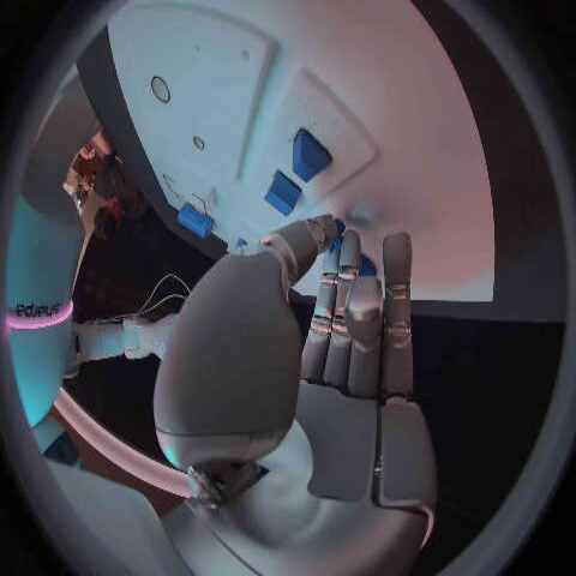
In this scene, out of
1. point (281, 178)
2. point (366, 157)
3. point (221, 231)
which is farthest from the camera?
point (221, 231)

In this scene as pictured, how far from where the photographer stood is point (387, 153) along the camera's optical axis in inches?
2.65

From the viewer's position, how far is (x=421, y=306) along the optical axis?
19.8cm

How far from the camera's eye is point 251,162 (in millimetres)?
115

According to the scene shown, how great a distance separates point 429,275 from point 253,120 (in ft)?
0.60

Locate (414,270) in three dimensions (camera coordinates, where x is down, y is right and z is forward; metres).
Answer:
(-0.014, 0.125, 0.135)

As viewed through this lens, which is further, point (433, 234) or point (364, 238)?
point (364, 238)

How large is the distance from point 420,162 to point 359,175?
0.125ft

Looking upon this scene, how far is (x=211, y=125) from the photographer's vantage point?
88 millimetres

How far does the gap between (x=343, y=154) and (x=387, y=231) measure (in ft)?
0.21

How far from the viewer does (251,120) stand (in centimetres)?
8.0

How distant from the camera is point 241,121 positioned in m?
0.08

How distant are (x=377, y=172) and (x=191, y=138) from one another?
0.15 m

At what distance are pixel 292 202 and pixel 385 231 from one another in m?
0.08

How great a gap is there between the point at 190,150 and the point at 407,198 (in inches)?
7.18

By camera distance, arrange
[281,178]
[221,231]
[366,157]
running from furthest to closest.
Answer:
1. [221,231]
2. [281,178]
3. [366,157]

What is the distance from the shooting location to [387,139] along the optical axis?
6.2cm

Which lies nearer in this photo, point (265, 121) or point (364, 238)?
point (265, 121)

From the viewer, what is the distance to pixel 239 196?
16.5 centimetres

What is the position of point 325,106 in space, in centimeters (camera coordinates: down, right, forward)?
(-6.9, 1.7, 5.8)

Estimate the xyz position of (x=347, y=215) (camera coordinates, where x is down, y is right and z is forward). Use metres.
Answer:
(-0.047, 0.046, 0.122)

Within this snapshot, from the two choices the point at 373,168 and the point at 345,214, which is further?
the point at 345,214

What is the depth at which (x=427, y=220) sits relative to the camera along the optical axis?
8.5 centimetres
